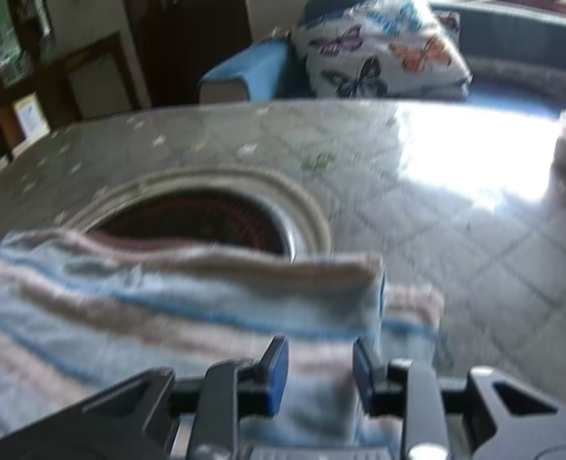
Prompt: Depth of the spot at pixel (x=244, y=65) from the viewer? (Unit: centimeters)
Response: approximately 126.4 cm

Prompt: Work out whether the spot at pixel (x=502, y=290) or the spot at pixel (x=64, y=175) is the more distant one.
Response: the spot at pixel (x=64, y=175)

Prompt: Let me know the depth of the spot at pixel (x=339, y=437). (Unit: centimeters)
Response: approximately 12.8 cm

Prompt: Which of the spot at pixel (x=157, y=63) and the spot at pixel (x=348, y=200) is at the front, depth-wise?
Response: the spot at pixel (x=348, y=200)

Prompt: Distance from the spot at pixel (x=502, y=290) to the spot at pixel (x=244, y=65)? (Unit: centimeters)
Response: approximately 127.5 cm

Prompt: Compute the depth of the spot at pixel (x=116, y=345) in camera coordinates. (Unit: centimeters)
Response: approximately 22.0 cm

